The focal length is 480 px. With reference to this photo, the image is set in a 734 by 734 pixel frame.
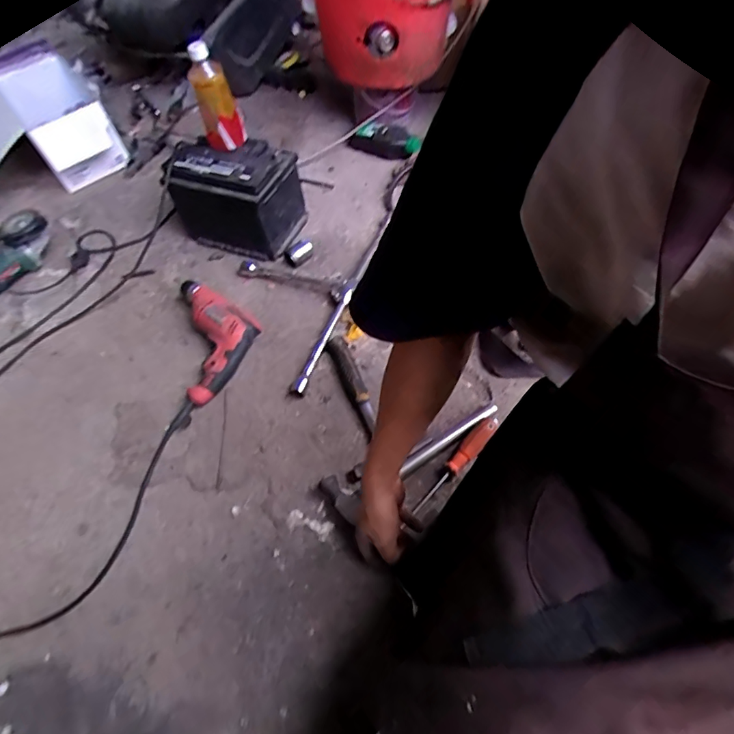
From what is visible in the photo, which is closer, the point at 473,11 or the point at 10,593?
the point at 10,593

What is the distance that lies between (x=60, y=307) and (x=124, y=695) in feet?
2.464

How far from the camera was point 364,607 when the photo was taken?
0.671 metres

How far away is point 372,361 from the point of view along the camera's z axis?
3.010ft

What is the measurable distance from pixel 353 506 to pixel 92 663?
0.413 m

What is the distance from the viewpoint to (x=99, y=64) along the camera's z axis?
125.1 cm

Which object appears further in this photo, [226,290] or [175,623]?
[226,290]

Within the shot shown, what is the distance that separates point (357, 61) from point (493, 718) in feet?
3.912

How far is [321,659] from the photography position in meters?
0.642

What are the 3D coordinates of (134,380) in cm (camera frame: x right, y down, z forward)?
(-44.1, 2.5, 91.3)

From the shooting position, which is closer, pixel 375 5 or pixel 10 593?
pixel 10 593

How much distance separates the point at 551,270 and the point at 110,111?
1316 mm

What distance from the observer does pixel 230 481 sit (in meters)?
0.794

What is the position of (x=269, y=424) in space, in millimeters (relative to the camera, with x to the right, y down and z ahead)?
(-173, 103, 855)

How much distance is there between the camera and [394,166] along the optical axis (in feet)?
3.910

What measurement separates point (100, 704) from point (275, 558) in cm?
28.1

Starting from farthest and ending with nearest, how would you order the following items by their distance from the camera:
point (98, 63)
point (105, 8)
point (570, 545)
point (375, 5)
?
point (98, 63)
point (105, 8)
point (375, 5)
point (570, 545)

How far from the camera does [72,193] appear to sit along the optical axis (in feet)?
4.001

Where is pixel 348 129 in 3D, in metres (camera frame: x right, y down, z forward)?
(-0.050, -0.629, 1.272)

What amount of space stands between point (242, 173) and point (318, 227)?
0.220 m

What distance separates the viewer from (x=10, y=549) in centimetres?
75.4

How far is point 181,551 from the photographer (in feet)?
2.421

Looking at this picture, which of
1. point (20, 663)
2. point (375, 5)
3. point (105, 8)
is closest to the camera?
point (20, 663)
